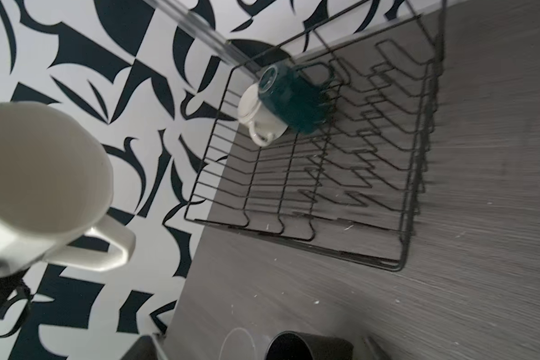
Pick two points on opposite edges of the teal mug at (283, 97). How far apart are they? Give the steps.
True span ≈ 12.1 cm
Edge pixels: (259, 97), (329, 97)
Span in pixels = 329 − 259 = 70 px
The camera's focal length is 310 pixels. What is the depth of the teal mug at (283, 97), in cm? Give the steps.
Depth = focal length × true span / span in pixels = 310 × 12.1 / 70 = 53.6 cm
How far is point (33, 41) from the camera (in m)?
0.605
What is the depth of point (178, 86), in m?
0.776
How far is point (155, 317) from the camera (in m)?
0.771
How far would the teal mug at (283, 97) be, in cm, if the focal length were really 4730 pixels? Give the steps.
Depth = focal length × true span / span in pixels = 4730 × 12.1 / 70 = 817.6 cm
